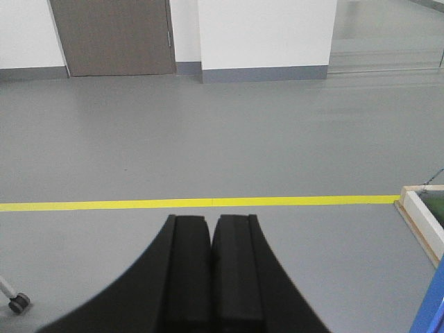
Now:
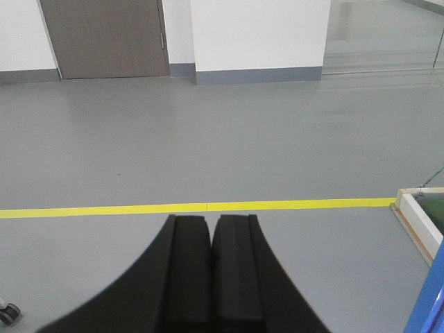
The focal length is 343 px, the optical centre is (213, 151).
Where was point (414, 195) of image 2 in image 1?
[418, 192]
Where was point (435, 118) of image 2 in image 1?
[441, 117]
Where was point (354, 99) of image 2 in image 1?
[359, 98]
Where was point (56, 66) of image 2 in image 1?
[64, 64]
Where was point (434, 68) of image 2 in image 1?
[440, 67]
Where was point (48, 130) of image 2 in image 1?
[57, 126]
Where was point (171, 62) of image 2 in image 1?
[177, 60]
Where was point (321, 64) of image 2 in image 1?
[327, 62]
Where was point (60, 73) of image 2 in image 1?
[68, 71]
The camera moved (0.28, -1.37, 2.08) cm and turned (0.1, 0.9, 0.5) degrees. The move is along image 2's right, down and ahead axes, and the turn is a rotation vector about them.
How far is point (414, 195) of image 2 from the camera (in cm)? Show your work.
In image 1: (418, 192)
Lens distortion: small
Corrected for the turn = (418, 192) rotated by (-0.1, -0.9, -0.5) degrees = (411, 190)
Parallax in y = 190 - 195 = -5 px, too small to triangulate
Depth by eye ≈ 131.2 cm
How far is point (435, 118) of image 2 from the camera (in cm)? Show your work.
In image 1: (441, 117)
Lens distortion: small
Corrected for the turn = (441, 117) rotated by (-0.1, -0.9, -0.5) degrees = (433, 116)
Parallax in x = 433 - 435 = -2 px, too small to triangulate
Depth by eye ≈ 198.1 cm
